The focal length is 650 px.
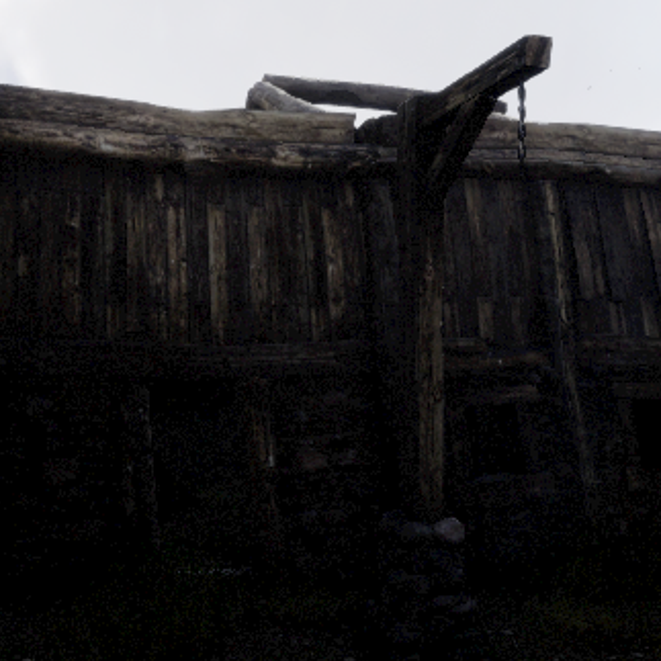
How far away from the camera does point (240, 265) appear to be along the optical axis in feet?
25.9

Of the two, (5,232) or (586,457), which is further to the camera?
(586,457)

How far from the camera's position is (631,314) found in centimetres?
960

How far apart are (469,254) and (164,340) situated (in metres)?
4.08

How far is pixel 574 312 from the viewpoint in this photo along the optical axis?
9.34 metres

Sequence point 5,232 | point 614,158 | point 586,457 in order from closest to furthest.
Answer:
point 5,232 < point 586,457 < point 614,158

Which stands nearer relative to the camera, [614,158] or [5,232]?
[5,232]

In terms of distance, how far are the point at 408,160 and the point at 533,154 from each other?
4.15 metres

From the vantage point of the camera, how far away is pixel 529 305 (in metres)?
9.14

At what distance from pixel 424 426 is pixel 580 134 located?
592 cm

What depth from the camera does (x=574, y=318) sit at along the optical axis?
9317 millimetres

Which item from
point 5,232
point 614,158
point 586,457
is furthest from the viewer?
point 614,158

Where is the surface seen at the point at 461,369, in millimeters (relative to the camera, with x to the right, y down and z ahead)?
(1568, 536, 8544)

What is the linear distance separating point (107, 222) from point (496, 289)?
4.94m

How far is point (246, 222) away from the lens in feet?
26.4

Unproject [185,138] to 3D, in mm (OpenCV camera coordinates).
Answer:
(-1775, -2237, 7961)

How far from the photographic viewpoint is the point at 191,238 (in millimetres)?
7763

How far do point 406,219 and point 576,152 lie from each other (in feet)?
15.9

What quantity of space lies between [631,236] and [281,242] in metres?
4.93

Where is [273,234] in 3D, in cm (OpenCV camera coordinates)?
(-75, -112, 812)

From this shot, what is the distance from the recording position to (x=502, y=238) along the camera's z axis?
9.17 meters

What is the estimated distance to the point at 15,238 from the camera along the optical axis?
7.00m
